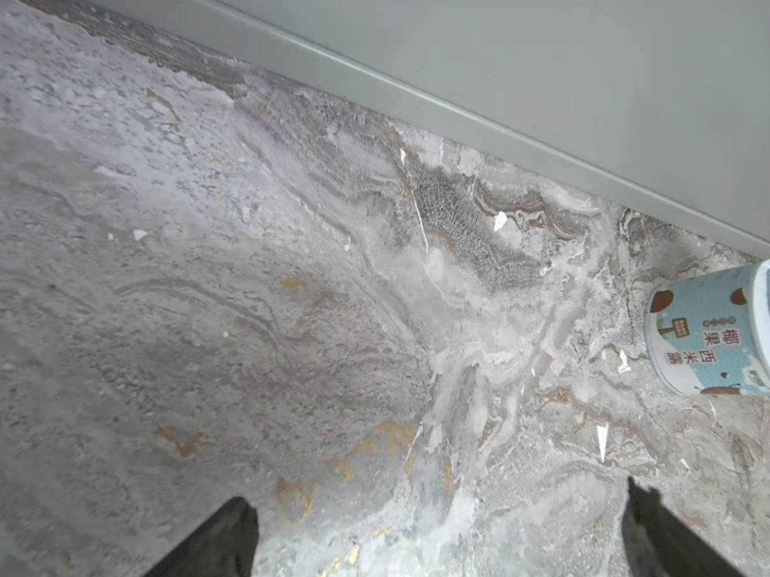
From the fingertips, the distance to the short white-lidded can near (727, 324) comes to 8 in.
